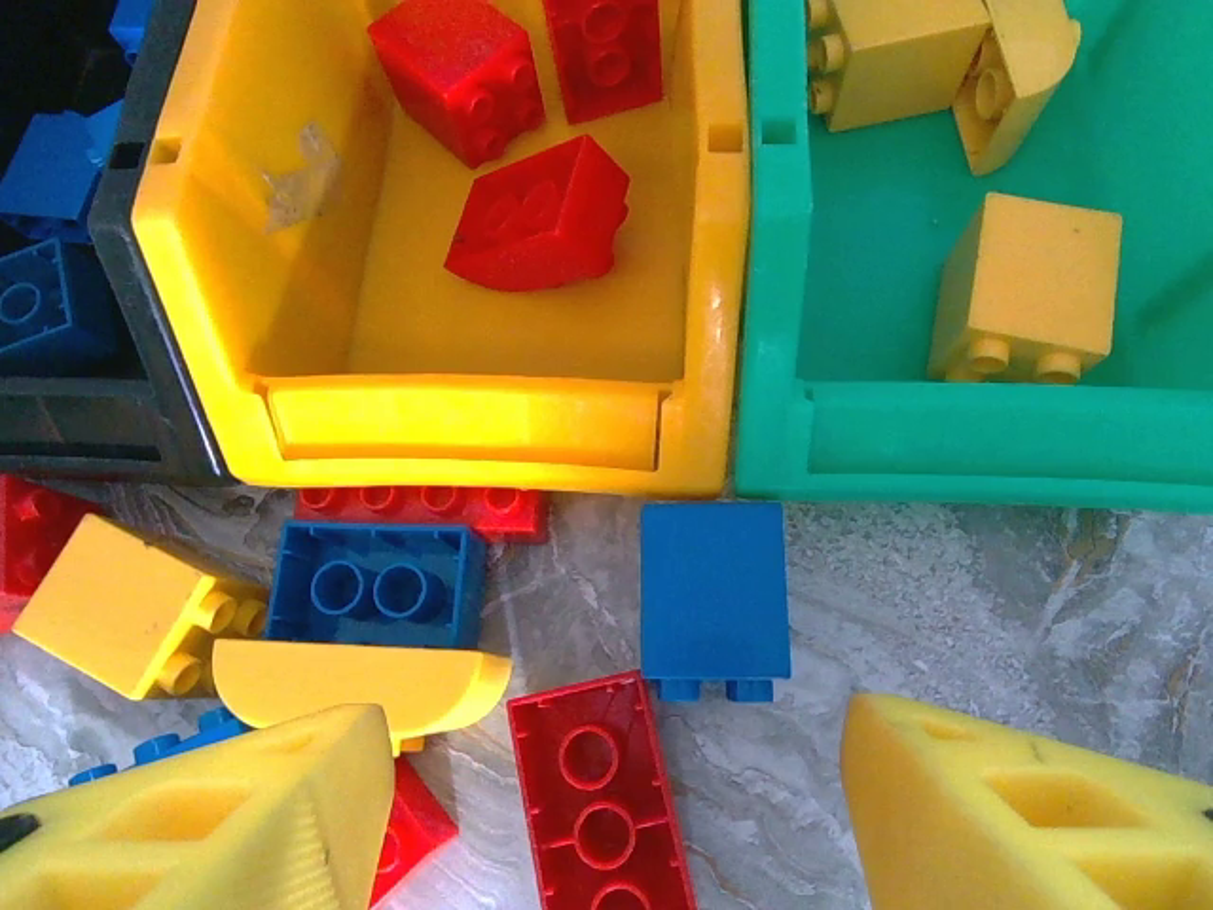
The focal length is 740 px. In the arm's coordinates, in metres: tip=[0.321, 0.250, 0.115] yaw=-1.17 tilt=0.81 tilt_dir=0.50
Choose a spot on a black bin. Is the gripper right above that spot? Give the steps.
Black bin: pixel (76, 421)
Spot straight below the gripper: (654, 734)
Offset right in the picture ≈ -0.138 m
Offset up in the picture ≈ 0.075 m
Picture right, in the arm's axes = (cos(yaw), sin(yaw)) = (cos(-1.17), sin(-1.17)) = (0.390, -0.921)
Picture up, in the arm's axes = (-sin(yaw), cos(yaw)) = (0.921, 0.390)
Move = offset right × picture right + offset up × picture up = -0.138 × (0.390, -0.921) + 0.075 × (0.921, 0.390) = (0.015, 0.156) m
Target = tip + move = (0.321, 0.250) + (0.015, 0.156) = (0.336, 0.406) m
Distance to move = √(0.015² + 0.156²) = 0.157 m
Lined up (within 0.02 m)? 0.157 ≥ 0.02, so no
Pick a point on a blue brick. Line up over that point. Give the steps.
Blue brick: pixel (713, 598)
Spot straight below the gripper: (654, 734)
Offset right in the picture ≈ 0.015 m
Offset up in the picture ≈ 0.027 m
Picture right, in the arm's axes = (cos(yaw), sin(yaw)) = (cos(-1.17), sin(-1.17)) = (0.390, -0.921)
Picture up, in the arm's axes = (-sin(yaw), cos(yaw)) = (0.921, 0.390)
Move = offset right × picture right + offset up × picture up = 0.015 × (0.390, -0.921) + 0.027 × (0.921, 0.390) = (0.031, -0.003) m
Target = tip + move = (0.321, 0.250) + (0.031, -0.003) = (0.352, 0.247) m
Distance to move = √(0.031² + (-0.003)²) = 0.031 m
Already lined up (within 0.02 m)? 0.031 ≥ 0.02, so no
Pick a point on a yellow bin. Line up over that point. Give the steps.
Yellow bin: pixel (465, 421)
Spot straight below the gripper: (654, 734)
Offset right in the picture ≈ -0.039 m
Offset up in the picture ≈ 0.067 m
Picture right, in the arm's axes = (cos(yaw), sin(yaw)) = (cos(-1.17), sin(-1.17)) = (0.390, -0.921)
Picture up, in the arm's axes = (-sin(yaw), cos(yaw)) = (0.921, 0.390)
Move = offset right × picture right + offset up × picture up = -0.039 × (0.390, -0.921) + 0.067 × (0.921, 0.390) = (0.046, 0.062) m
Target = tip + move = (0.321, 0.250) + (0.046, 0.062) = (0.367, 0.312) m
Distance to move = √(0.046² + 0.062²) = 0.077 m
Already lined up (within 0.02 m)? 0.077 ≥ 0.02, so no
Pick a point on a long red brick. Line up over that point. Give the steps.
Long red brick: pixel (597, 797)
Spot straight below the gripper: (654, 734)
Offset right in the picture ≈ -0.013 m
Offset up in the picture ≈ -0.013 m
Picture right, in the arm's axes = (cos(yaw), sin(yaw)) = (cos(-1.17), sin(-1.17)) = (0.390, -0.921)
Picture up, in the arm's axes = (-sin(yaw), cos(yaw)) = (0.921, 0.390)
Move = offset right × picture right + offset up × picture up = -0.013 × (0.390, -0.921) + (-0.013) × (0.921, 0.390) = (-0.017, 0.007) m
Target = tip + move = (0.321, 0.250) + (-0.017, 0.007) = (0.304, 0.257) m
Distance to move = √((-0.017)² + 0.007²) = 0.018 m
Already lined up (within 0.02 m)? 0.018 < 0.02, so yes
